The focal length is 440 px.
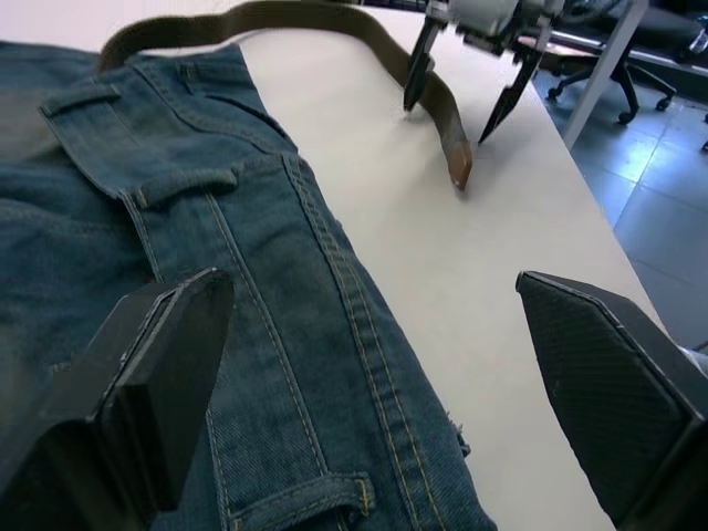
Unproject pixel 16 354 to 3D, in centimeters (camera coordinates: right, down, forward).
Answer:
(-15.8, 4.3, 20.1)

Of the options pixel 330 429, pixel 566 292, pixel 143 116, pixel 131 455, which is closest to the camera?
pixel 131 455

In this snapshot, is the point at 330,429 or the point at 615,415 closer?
the point at 615,415

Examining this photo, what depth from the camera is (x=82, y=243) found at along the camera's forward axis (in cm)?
24.6

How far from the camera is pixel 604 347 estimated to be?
0.230ft

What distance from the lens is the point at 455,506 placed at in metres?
0.150

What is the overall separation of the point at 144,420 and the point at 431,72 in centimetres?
39.7

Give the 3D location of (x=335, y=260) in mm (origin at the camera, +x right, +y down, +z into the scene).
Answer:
(-9, -2, 214)

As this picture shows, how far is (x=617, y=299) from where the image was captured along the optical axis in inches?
2.97

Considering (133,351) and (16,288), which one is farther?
(16,288)

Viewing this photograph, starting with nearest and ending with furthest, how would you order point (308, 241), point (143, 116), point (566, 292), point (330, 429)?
1. point (566, 292)
2. point (330, 429)
3. point (308, 241)
4. point (143, 116)

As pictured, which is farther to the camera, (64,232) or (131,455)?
(64,232)

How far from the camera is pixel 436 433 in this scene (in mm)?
167

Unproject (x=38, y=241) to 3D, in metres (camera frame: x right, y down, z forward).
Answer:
(-0.177, -0.012, 0.241)

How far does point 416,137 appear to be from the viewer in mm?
378

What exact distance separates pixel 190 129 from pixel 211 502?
25.2 cm

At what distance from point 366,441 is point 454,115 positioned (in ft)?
0.961

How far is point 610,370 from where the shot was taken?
6.9 centimetres

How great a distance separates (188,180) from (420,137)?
0.215 m

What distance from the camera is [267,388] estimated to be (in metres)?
0.178

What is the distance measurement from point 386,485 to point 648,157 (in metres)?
1.715

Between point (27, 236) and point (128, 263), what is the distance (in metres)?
0.059

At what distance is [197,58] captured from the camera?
0.374m
